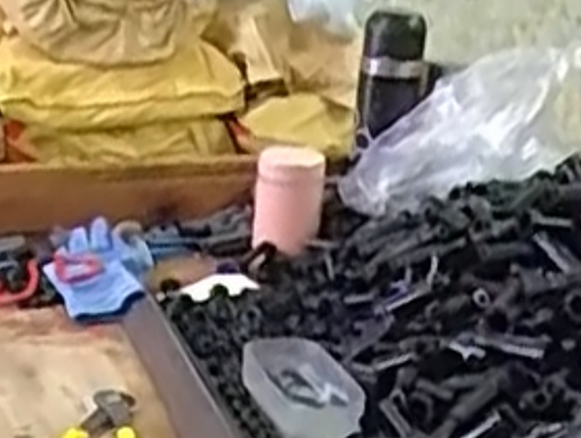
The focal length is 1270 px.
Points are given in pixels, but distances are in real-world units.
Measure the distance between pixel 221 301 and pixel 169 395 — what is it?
0.576 feet

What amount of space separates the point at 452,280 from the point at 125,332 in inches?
10.54

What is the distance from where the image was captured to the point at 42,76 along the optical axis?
6.970 feet

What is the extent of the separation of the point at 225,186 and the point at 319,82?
1.08m

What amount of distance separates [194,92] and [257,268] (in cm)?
105.4

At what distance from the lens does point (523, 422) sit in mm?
835

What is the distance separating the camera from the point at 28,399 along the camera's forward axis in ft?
3.09

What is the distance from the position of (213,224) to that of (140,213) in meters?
0.07

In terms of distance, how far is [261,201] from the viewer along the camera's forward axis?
1208mm

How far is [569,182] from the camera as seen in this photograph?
3.492ft

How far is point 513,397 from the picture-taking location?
865mm

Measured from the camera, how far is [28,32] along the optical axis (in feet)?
7.05

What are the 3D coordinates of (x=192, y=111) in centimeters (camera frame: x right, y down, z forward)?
(-17.1, -18.6, 222.3)

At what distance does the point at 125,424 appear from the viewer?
0.90 meters

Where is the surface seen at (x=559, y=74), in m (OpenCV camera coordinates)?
(0.231, -0.124, 1.138)

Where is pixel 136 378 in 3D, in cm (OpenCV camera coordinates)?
(-11.9, 12.3, 97.4)

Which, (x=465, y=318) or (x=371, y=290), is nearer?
(x=465, y=318)

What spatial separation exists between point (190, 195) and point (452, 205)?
282 millimetres

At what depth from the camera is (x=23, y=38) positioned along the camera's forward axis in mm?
2178
